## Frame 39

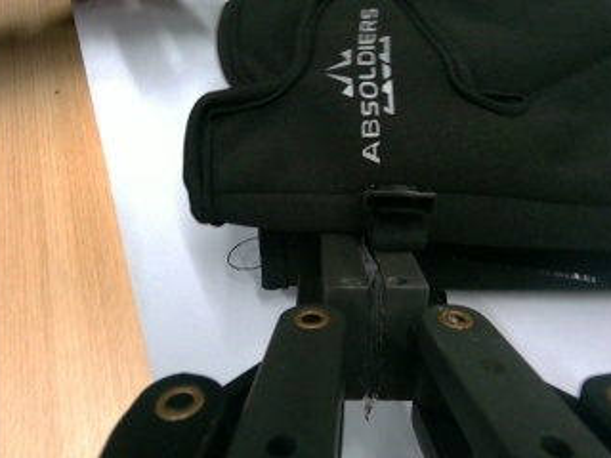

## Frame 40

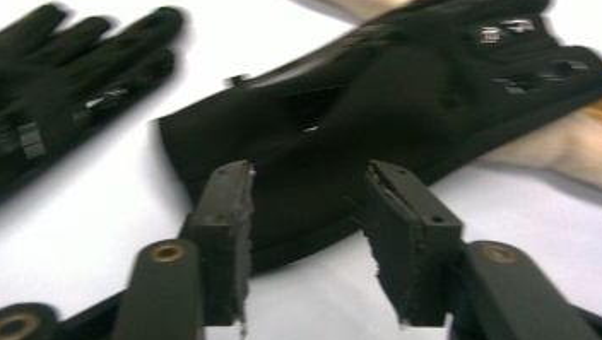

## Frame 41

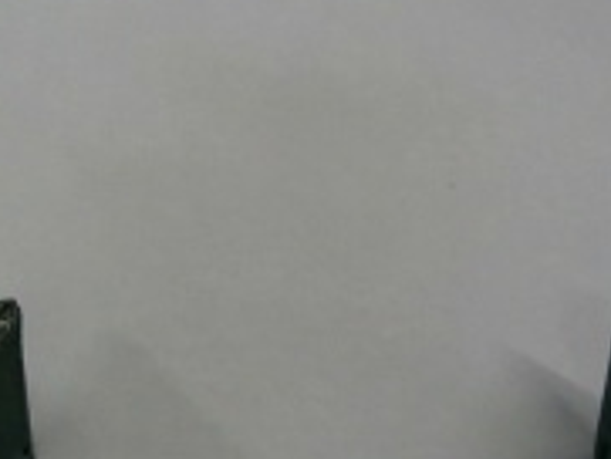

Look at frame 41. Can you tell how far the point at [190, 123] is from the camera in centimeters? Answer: 13.4
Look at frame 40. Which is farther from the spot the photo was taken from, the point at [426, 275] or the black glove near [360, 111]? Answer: black glove near [360, 111]
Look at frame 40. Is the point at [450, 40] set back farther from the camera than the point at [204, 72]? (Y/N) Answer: N
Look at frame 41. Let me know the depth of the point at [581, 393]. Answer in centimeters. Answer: 11.0
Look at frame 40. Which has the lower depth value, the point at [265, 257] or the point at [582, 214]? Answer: point at [265, 257]
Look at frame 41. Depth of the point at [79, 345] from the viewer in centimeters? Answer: 10.8
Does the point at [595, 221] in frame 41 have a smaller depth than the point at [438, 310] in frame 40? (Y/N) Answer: N
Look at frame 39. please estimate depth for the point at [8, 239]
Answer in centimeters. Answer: 16.2
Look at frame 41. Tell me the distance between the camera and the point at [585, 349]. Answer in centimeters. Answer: 11.4
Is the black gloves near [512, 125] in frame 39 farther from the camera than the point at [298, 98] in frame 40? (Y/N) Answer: N
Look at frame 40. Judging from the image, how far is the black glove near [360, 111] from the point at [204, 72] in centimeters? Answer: 9.6
